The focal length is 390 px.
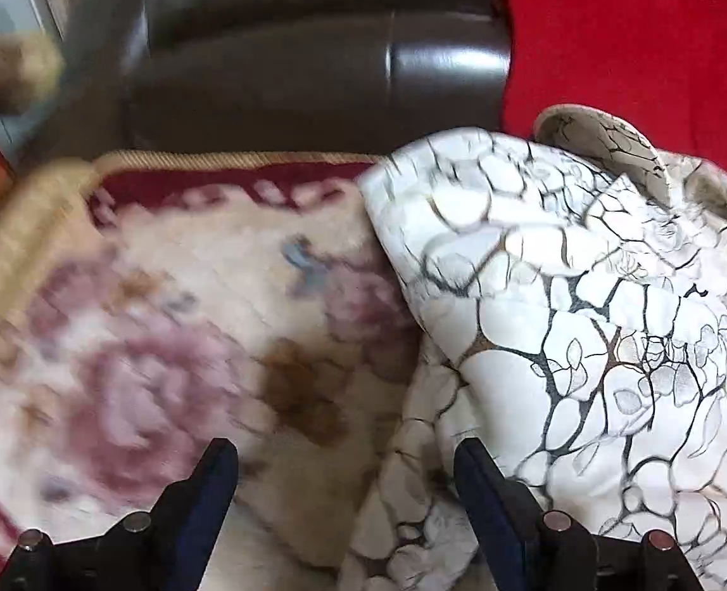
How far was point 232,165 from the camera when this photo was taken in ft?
1.170

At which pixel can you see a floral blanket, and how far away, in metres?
(141,338), 0.230 metres

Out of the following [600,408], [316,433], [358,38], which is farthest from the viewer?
[358,38]

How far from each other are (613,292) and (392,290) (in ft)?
0.420

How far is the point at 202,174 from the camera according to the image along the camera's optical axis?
352 millimetres

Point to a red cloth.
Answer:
[660,21]

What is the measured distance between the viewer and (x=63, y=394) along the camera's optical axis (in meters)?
0.205

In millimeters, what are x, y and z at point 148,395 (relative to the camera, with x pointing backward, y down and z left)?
(-203, 57, 129)

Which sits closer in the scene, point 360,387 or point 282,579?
point 282,579

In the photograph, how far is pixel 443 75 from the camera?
1.042 feet

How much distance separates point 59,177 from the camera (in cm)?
36.1

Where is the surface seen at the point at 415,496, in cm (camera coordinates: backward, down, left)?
(-11.7, 6.7, -1.8)

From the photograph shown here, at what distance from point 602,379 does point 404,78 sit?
0.314 m

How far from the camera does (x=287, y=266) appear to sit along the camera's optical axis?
0.840 feet

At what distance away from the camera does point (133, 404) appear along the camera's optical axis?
0.199 metres

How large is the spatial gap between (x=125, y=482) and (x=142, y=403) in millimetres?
50

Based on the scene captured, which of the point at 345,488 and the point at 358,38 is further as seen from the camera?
the point at 358,38

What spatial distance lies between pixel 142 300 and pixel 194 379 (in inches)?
3.46

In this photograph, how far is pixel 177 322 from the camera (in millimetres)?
233
